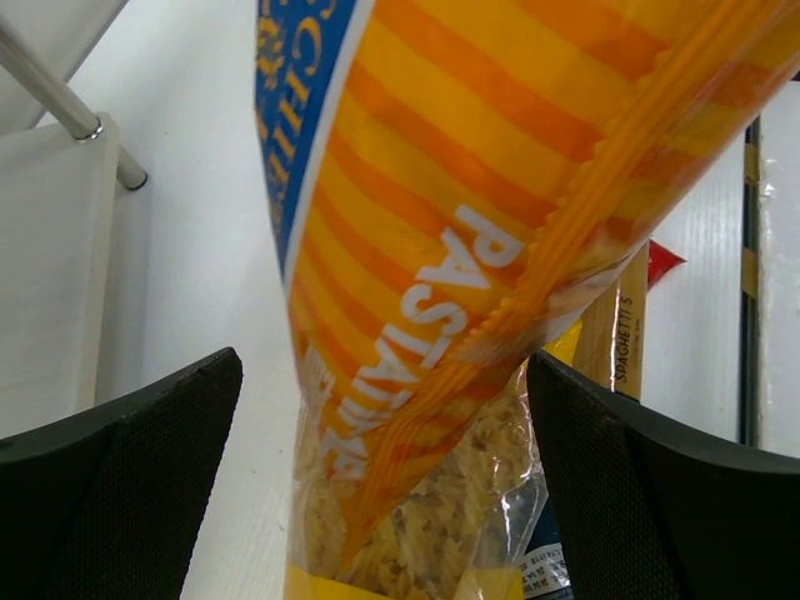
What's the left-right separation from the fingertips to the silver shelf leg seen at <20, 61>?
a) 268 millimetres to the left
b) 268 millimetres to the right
a

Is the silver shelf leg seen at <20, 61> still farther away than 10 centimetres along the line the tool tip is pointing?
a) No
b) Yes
b

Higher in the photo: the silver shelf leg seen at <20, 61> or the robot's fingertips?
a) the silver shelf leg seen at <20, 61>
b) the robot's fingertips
a

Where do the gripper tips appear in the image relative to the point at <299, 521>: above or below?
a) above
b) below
a

